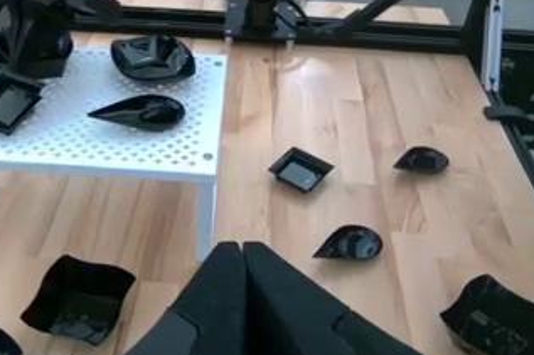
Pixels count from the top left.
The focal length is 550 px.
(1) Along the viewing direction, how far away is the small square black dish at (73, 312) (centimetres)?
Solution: 52.3 cm.
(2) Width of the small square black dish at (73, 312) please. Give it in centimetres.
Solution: 8.2 cm.
